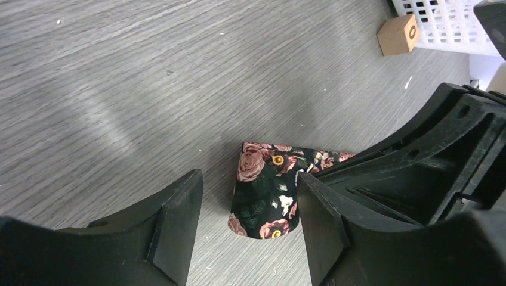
1. If you faced the camera, which of your ears, left or right, would be farther from the wooden cube at pixel (397, 34)? Answer in JSON.
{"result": "right"}
2. With x growing to the right, is centre_x minus the white basket at pixel (452, 32)'s x less than zero? Answer in JSON.
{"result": "yes"}
